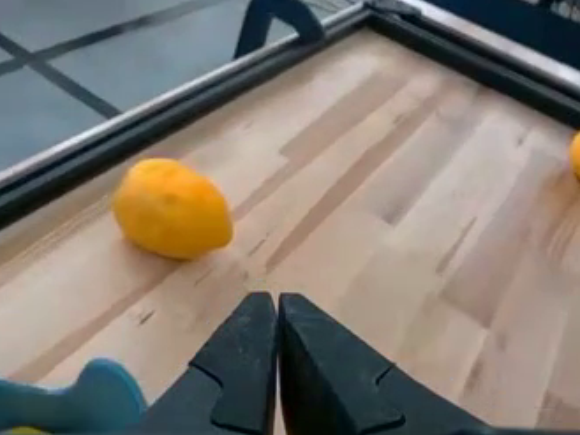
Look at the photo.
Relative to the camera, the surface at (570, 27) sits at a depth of 146.1cm.
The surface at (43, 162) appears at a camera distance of 37.0cm.
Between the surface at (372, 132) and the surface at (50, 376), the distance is 37.0cm.
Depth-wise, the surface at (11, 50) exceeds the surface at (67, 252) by 172.8cm.
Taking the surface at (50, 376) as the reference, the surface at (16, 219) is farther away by 6.6cm.
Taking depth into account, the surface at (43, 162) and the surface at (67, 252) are 7.4cm apart.
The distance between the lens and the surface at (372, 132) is 54.6cm.
